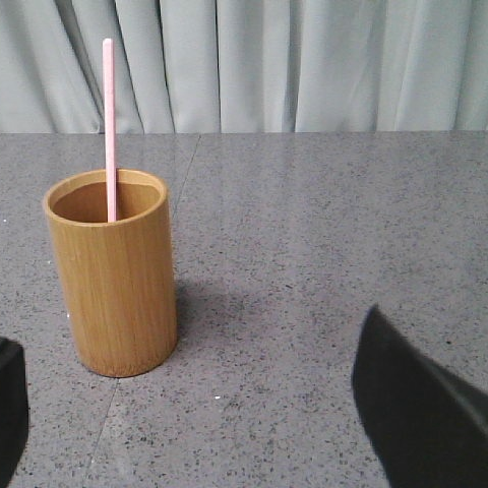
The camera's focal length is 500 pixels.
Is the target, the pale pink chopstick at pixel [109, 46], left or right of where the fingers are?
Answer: left
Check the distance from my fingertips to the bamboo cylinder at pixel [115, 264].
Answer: 196 mm
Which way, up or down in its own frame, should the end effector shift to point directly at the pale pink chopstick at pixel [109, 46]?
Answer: up
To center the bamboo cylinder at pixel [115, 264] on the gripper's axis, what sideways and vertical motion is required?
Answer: 42 mm to the left, then 56 mm down
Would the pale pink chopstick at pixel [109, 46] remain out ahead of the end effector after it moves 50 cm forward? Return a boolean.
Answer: false
